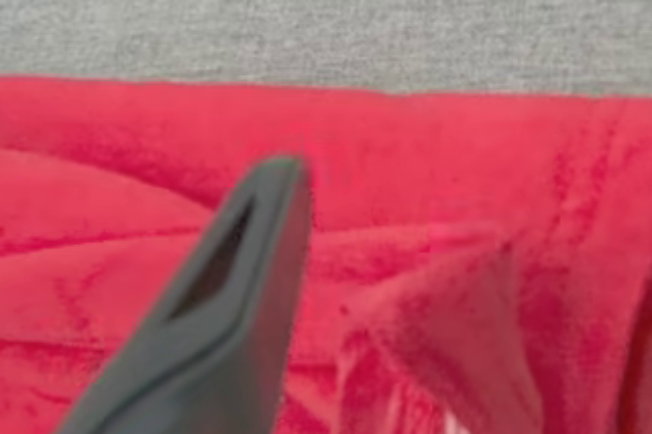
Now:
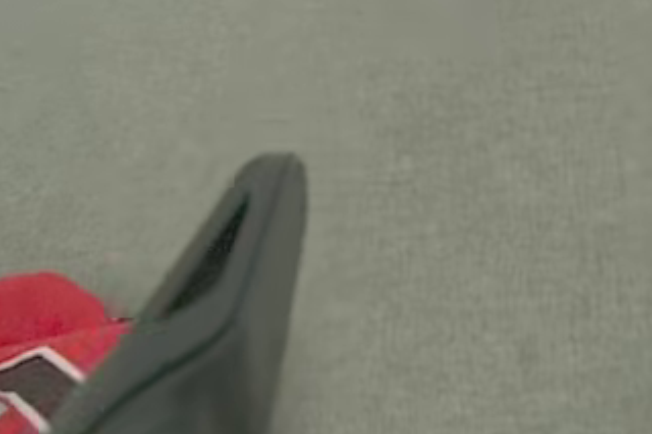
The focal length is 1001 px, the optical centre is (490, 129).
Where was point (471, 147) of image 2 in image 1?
out of view
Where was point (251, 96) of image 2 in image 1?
out of view
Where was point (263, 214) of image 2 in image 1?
on the gripper
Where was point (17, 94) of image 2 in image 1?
out of view
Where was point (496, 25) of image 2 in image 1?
out of view
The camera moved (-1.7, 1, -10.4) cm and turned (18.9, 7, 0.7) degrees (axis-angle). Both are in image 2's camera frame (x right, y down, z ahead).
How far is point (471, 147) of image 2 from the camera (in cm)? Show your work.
Match in image 1: out of view, so can't triangulate
Depth ≈ 32.8 cm
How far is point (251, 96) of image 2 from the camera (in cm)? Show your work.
Match in image 1: out of view, so can't triangulate
Depth ≈ 38.0 cm
